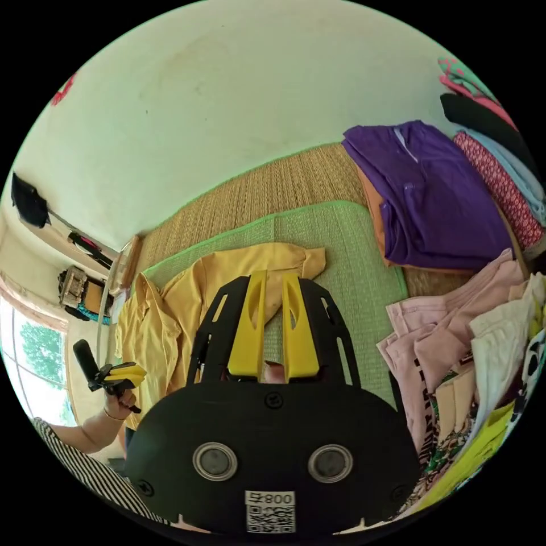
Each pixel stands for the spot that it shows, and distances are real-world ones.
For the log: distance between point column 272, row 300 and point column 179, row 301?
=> Close to 28.6 centimetres.
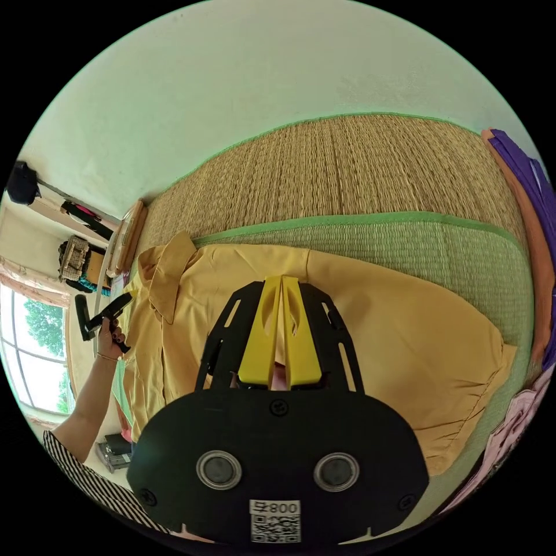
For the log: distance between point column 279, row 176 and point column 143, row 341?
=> Close to 49.5 centimetres.
